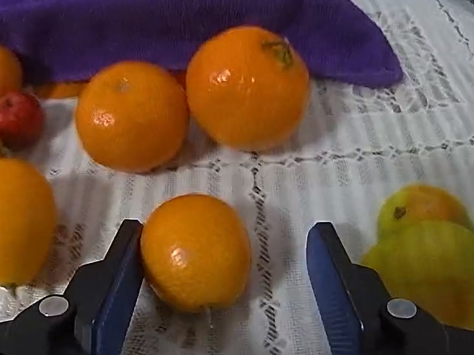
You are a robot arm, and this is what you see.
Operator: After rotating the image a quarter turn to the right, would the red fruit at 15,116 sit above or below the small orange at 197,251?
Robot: above
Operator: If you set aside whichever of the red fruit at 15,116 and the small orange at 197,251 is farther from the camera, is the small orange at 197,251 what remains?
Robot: yes
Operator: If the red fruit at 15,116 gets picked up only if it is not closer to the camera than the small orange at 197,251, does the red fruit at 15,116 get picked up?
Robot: yes
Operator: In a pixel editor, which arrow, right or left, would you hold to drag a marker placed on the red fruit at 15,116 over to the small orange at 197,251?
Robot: right
